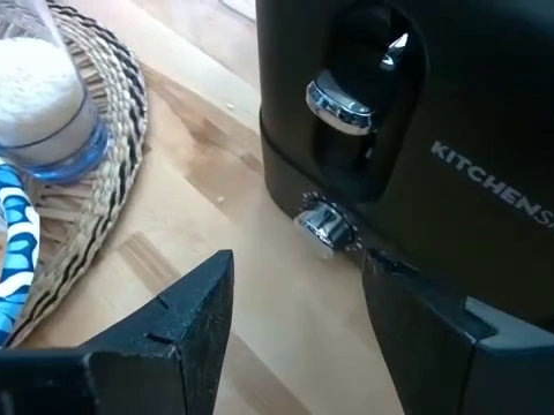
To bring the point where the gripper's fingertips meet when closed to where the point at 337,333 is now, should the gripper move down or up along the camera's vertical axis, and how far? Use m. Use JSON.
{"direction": "down", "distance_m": 0.049}

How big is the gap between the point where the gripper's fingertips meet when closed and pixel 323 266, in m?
0.112

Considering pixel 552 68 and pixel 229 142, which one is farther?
pixel 229 142

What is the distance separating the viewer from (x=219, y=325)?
0.084m

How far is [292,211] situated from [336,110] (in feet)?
0.394

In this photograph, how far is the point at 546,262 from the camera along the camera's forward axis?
10.4cm

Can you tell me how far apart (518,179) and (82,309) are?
21.8cm

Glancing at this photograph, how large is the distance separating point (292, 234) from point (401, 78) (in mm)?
138

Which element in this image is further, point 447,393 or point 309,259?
point 309,259

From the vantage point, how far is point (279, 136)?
17.1cm

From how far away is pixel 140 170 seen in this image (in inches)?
9.96

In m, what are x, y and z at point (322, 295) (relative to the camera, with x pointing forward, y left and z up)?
(0.210, -0.025, -0.049)

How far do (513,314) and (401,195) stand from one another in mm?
57

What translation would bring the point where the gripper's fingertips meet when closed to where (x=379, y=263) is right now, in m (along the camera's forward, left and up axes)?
(-0.014, -0.017, 0.004)

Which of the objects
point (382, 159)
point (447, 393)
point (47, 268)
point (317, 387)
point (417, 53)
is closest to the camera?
point (447, 393)

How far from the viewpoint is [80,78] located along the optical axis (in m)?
0.220

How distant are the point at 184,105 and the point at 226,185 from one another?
3.11 inches

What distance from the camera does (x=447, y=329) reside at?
2.66 inches

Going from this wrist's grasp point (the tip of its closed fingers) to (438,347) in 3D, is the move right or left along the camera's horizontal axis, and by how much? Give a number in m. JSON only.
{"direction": "right", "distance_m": 0.022}

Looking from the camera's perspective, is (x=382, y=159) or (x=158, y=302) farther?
(x=382, y=159)

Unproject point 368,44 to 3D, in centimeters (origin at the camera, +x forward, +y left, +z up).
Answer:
(10.5, -2.6, 4.6)

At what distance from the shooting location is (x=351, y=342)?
198 mm

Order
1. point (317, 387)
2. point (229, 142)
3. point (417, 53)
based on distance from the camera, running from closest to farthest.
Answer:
point (417, 53)
point (317, 387)
point (229, 142)

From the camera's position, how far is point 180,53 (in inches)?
12.00

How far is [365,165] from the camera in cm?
14.7

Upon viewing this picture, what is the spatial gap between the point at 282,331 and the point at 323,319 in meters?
0.023

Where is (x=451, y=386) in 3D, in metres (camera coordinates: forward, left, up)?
(0.067, -0.031, -0.032)
